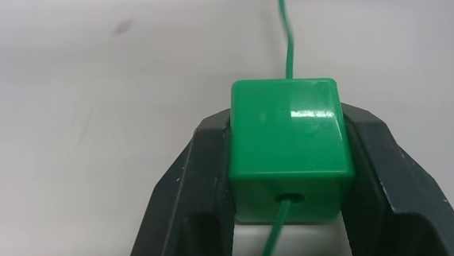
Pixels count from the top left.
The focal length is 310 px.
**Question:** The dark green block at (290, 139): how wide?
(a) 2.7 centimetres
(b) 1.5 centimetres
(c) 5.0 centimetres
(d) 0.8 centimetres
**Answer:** a

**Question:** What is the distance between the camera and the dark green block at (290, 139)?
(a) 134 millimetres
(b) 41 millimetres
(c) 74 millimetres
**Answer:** c

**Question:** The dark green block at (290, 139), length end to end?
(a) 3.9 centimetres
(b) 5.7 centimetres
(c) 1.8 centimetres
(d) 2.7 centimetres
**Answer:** a

